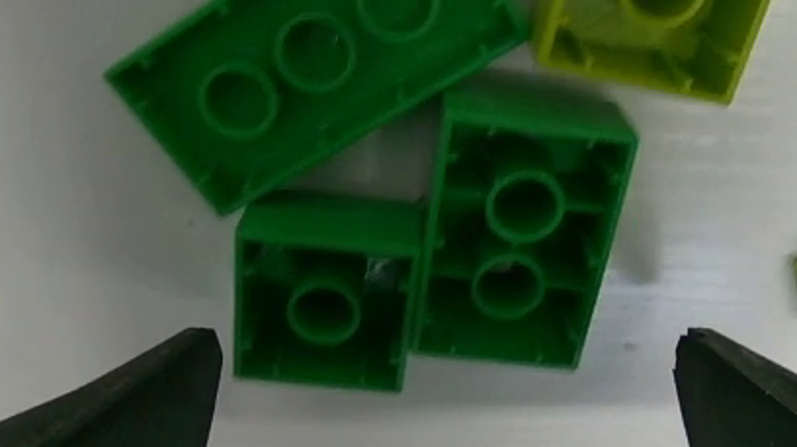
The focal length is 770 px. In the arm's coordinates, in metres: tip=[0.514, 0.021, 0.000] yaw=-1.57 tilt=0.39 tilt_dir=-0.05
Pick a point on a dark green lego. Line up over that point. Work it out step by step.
Dark green lego: pixel (387, 4)
Where the gripper would land: (445, 339)
Offset right in the picture: about -0.009 m
Offset up in the picture: about 0.063 m
Picture right, in the arm's axes = (cos(yaw), sin(yaw)) = (cos(-1.57), sin(-1.57)) = (0.001, -1.000)
Picture up, in the arm's axes = (-sin(yaw), cos(yaw)) = (1.000, 0.001)
Move = offset right * picture right + offset up * picture up = -0.009 * (0.001, -1.000) + 0.063 * (1.000, 0.001) = (0.063, 0.009) m
Target = tip + move = (0.514, 0.021) + (0.063, 0.009) = (0.577, 0.030) m
Length of the move = sqrt(0.063^2 + 0.009^2) = 0.064 m
Lined up before moving (within 0.02 m)? 0.064 >= 0.02, so no
